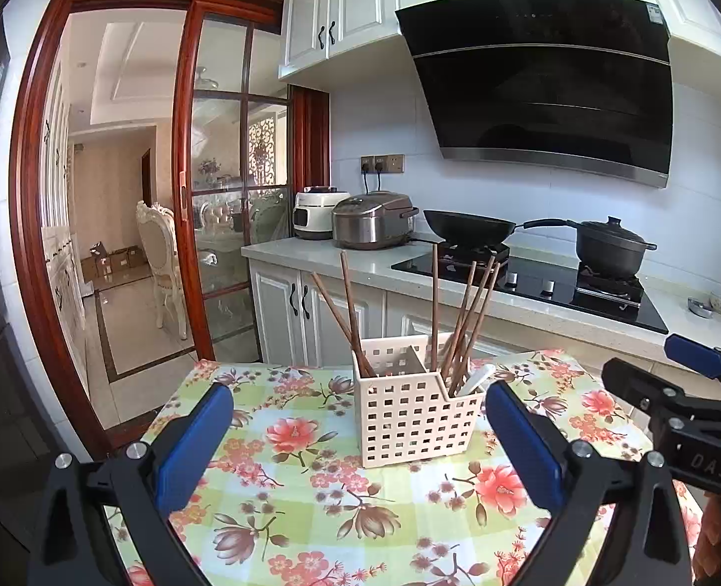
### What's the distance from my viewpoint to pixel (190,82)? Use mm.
984 mm

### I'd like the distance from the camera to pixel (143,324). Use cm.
238.8 cm

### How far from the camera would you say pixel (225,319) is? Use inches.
58.9 in

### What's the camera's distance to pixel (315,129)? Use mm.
1570 mm

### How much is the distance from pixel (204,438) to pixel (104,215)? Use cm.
603.8 cm

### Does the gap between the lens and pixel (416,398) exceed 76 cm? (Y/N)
N

